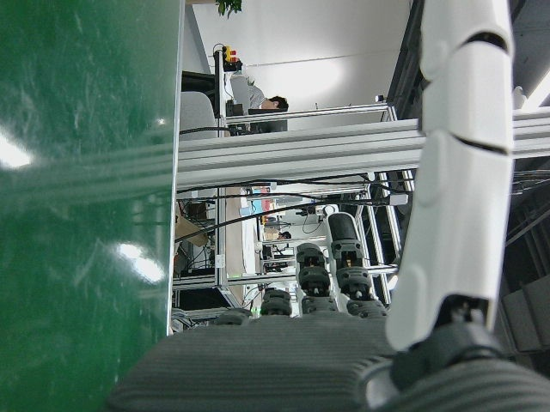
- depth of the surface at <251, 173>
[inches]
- 21.1 in
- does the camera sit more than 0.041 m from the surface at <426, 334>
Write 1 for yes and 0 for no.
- 1
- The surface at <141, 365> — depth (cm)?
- 9.1 cm
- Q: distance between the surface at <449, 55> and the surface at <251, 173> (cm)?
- 46.4 cm
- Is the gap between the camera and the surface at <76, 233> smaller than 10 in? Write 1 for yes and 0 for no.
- 1
